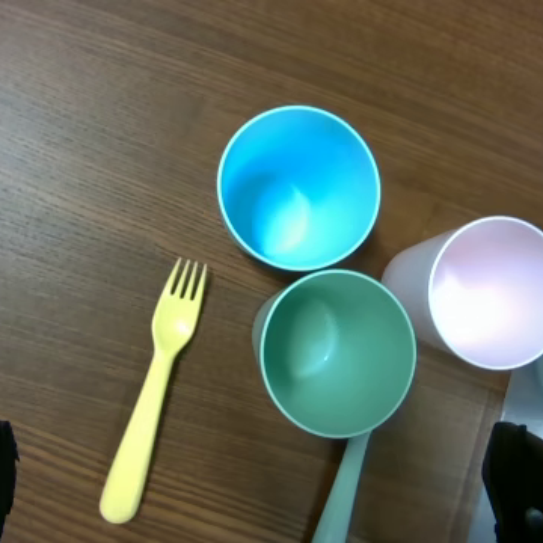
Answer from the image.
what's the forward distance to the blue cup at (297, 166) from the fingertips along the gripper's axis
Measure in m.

Approx. 0.213 meters.

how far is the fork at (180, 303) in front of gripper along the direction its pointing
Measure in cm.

Approx. 18.7 centimeters.

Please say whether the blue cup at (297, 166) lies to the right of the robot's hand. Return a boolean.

True

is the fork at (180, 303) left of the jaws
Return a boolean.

True

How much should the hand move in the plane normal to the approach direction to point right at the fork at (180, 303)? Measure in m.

Left by 0.043 meters and down by 0.075 meters.

